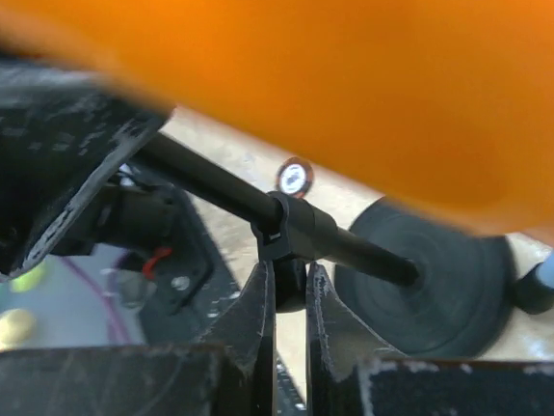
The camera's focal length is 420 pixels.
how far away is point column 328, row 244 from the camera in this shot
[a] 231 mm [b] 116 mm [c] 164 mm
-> [c]
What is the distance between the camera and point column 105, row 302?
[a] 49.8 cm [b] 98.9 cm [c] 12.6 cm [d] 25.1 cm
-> [a]
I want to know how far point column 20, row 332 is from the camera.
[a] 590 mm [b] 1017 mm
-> [a]
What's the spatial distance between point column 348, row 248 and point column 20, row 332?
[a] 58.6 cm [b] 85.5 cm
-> [a]
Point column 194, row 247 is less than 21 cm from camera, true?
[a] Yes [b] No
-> [b]
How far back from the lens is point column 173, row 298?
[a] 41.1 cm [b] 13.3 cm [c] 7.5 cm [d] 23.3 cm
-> [a]
